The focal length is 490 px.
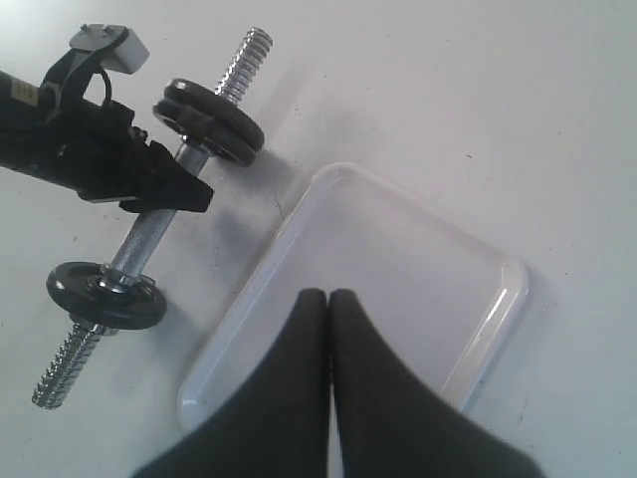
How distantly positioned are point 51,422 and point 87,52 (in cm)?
32.2

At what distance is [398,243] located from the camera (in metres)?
0.429

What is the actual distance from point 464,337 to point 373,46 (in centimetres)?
29.2

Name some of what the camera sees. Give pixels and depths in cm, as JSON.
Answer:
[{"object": "tray", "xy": [398, 259], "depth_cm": 42.5}]

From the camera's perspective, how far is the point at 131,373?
17.07 inches

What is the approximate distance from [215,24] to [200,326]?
0.320 meters

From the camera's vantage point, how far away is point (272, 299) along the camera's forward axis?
43.2cm

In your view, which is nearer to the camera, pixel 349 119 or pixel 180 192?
pixel 180 192

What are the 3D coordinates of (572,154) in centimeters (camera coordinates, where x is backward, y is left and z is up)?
(-43.0, -22.2, 5.7)

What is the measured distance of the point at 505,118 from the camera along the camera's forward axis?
450mm

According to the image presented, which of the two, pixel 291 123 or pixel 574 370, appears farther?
pixel 291 123

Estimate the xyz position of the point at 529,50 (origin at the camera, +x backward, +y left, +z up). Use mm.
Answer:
(-466, -199, 160)

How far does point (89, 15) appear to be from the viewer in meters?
0.567

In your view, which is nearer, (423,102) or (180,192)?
(180,192)

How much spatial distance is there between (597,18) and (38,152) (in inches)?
19.09

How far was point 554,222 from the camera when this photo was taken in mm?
415

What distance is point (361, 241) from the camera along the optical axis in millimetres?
435

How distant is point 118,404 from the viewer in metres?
0.428
